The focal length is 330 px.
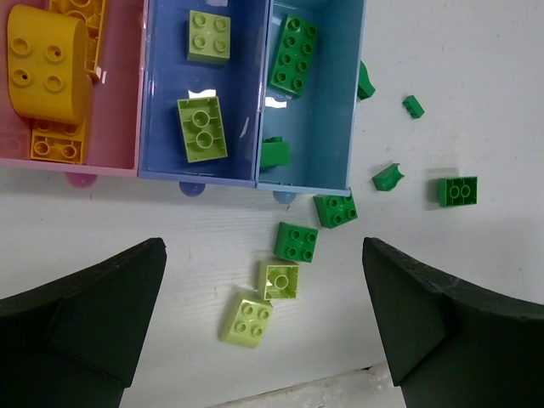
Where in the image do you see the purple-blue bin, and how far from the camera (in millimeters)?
(161, 85), 263 millimeters

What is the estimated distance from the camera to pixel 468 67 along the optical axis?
37.6 centimetres

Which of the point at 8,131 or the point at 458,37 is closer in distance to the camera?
the point at 8,131

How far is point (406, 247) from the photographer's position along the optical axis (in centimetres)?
36.9

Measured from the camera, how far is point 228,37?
259mm

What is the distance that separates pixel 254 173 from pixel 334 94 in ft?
0.347

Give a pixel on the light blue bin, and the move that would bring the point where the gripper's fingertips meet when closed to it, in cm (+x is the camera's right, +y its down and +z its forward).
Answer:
(327, 127), offset (5.1, -8.5, 13.3)

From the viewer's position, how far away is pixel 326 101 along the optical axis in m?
0.285

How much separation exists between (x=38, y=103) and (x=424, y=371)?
23.1 centimetres

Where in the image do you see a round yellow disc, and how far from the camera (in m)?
(47, 64), 0.185 m

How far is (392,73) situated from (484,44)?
5.45 inches

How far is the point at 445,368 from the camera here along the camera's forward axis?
7.7 centimetres

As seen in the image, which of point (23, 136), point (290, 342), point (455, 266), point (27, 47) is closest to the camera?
point (27, 47)

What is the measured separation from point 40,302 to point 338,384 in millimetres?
343

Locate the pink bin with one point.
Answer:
(119,102)

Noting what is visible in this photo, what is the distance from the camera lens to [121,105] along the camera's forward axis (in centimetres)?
25.5

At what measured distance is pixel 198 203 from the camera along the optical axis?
286 mm

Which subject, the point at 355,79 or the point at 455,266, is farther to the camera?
the point at 455,266

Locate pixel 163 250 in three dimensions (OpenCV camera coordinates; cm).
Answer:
(-5.1, 1.9, 15.3)

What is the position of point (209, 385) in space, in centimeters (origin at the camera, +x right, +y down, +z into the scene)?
(-6.0, 16.3, 30.4)

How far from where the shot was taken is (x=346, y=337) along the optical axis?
352 millimetres
